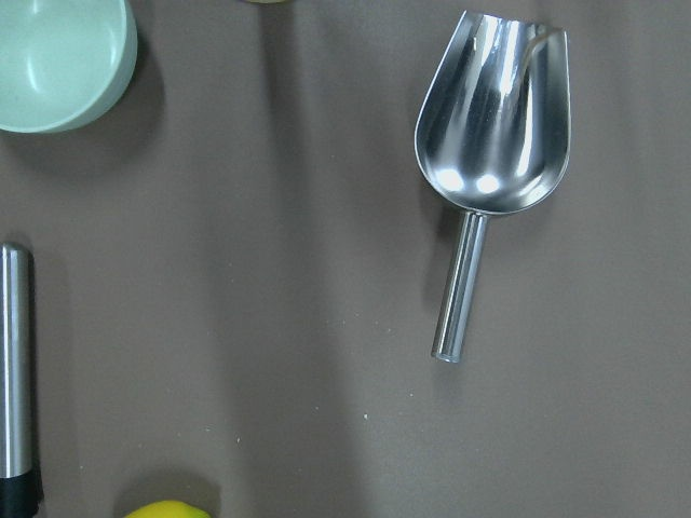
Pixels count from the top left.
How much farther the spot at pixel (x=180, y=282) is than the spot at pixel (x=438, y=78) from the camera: 50 mm.
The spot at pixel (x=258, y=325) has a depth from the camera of 369 mm.
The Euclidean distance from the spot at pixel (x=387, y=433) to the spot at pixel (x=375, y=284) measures 109 mm.
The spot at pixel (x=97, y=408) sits 381 mm from the camera.
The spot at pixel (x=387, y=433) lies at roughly 363 mm from the camera.
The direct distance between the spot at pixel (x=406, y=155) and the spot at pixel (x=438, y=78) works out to 58 mm.
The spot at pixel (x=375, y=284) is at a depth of 362 mm.
